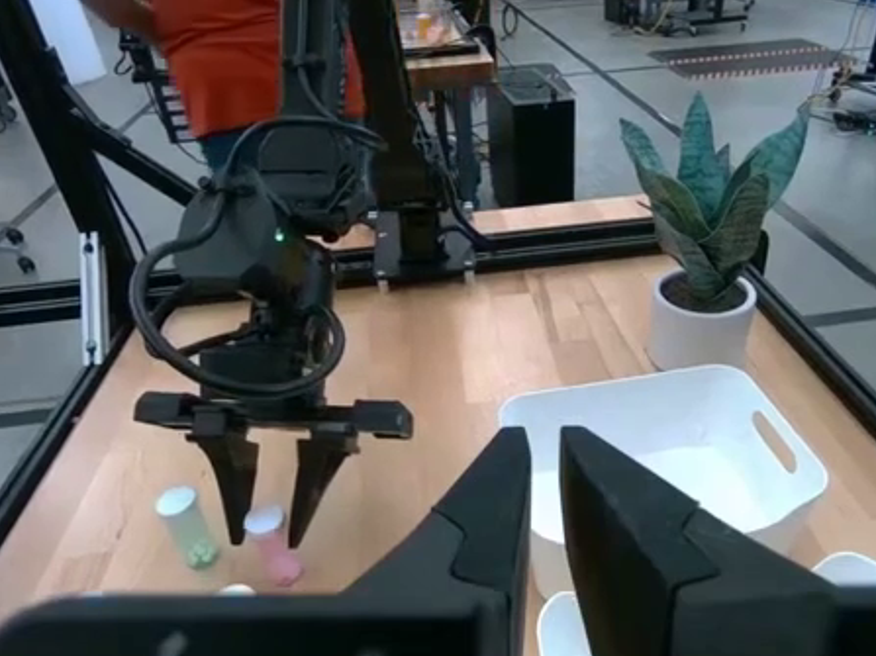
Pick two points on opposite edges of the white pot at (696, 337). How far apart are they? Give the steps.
True size ~ 8.9 cm
Opposite edges: (650, 317), (750, 328)
Apparent size = sqrt((750 - 650)**2 + (328 - 317)**2) = 101 px
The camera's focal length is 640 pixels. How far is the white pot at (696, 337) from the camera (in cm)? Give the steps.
Distance = focal length * true size / apparent size = 640 * 8.9 / 101 = 56.4 cm
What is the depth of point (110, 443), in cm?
57.7
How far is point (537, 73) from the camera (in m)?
2.883
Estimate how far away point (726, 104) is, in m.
4.075
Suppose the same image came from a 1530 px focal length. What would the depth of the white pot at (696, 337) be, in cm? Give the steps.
Distance = focal length * true size / apparent size = 1530 * 8.9 / 101 = 134.8 cm
